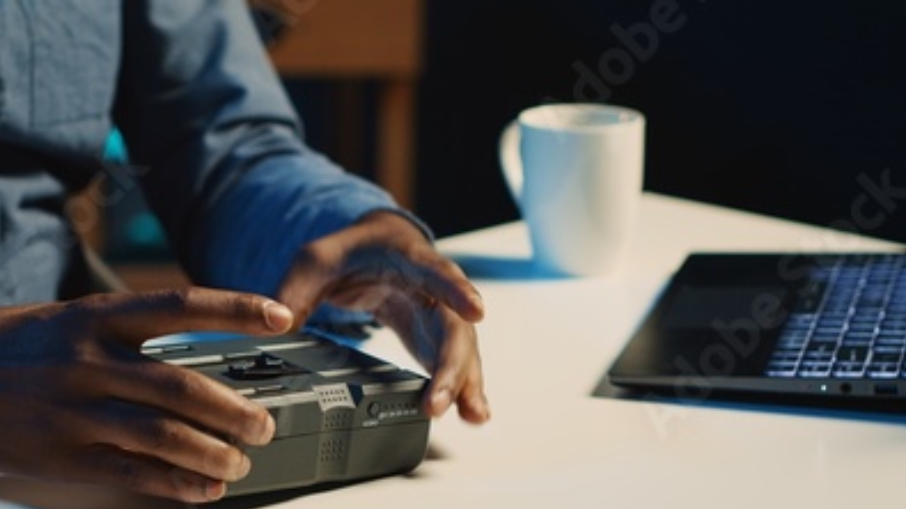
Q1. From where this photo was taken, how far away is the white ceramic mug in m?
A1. The estimated depth of the white ceramic mug from the camera is 1.56 metres.

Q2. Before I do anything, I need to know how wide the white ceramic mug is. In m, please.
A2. From the image, the width of the white ceramic mug is estimated at 0.08 metres.

